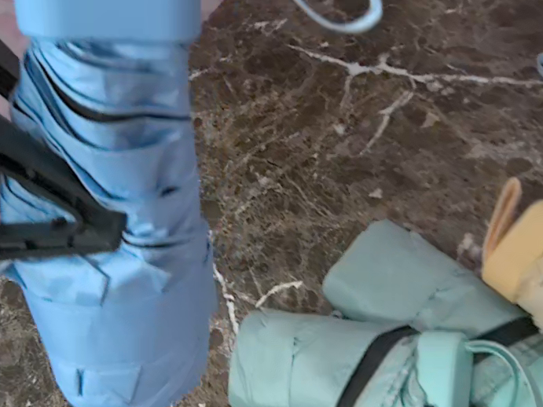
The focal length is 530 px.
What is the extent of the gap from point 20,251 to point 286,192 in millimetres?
325

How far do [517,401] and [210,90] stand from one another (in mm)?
448

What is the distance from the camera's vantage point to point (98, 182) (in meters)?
0.166

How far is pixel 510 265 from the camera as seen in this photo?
29.0 cm

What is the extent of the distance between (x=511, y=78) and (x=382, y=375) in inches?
10.63

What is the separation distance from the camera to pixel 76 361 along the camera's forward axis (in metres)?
0.193

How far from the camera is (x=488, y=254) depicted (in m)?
0.307

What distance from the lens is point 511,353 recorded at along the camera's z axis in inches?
10.64

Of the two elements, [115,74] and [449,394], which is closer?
[115,74]

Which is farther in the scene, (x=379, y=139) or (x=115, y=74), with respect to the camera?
(x=379, y=139)

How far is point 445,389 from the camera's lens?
0.887ft

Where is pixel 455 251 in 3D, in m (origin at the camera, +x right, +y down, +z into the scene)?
(0.130, 0.034, 0.375)

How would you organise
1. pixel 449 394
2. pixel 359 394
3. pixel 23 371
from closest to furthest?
1. pixel 449 394
2. pixel 359 394
3. pixel 23 371

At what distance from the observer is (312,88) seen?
1.770 ft

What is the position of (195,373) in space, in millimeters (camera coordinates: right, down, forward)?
(-32, 67, 213)

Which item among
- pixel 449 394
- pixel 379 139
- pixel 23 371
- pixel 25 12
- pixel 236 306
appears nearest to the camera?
pixel 25 12

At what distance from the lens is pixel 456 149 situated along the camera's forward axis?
0.425 m

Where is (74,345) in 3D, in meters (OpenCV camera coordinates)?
(-0.073, 0.050, 0.190)

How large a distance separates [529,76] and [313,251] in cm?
21.1

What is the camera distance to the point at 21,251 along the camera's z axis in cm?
16.7

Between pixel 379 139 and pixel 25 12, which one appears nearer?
pixel 25 12

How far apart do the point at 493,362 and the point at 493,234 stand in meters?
0.070

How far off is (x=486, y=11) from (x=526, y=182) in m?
0.180
